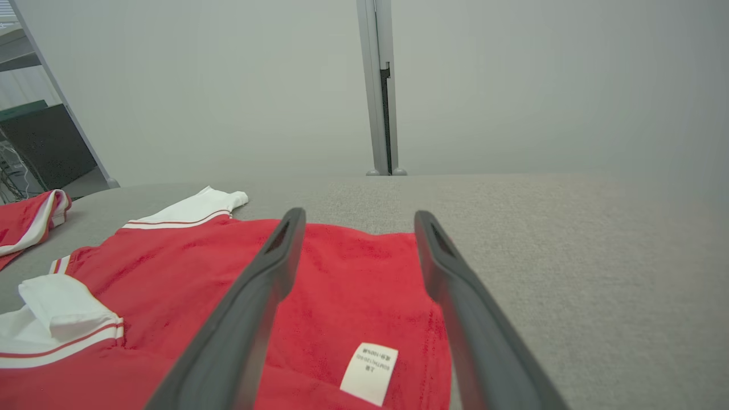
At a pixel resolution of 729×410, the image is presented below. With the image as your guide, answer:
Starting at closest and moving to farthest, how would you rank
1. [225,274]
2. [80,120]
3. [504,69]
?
[225,274]
[504,69]
[80,120]

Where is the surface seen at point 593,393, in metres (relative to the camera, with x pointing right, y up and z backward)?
(0.133, -0.112, -0.152)

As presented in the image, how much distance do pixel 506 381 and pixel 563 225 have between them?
287 millimetres

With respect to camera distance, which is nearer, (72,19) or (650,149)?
(650,149)

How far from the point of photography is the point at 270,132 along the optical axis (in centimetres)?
73.7

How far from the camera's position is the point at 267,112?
71.0cm

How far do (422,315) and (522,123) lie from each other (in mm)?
571

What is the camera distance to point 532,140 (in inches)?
24.44

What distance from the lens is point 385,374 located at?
157 mm

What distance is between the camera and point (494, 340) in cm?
6.0

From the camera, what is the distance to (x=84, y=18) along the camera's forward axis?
68.0 centimetres

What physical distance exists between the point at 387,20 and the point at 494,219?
0.480 metres

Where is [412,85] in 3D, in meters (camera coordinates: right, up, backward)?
(0.110, 0.256, -0.614)

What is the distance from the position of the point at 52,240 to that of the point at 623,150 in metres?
1.051

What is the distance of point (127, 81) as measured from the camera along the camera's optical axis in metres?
0.746

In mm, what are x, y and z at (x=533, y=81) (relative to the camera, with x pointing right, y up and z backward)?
(349, 244, -561)

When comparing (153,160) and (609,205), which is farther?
(153,160)

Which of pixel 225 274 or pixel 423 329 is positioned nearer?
pixel 423 329

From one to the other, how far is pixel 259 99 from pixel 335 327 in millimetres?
651

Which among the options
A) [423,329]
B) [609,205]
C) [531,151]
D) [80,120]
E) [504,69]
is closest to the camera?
[423,329]

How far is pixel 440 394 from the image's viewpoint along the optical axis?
16.0cm

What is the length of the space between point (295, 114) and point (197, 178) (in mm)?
418

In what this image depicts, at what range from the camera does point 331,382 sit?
0.169 metres
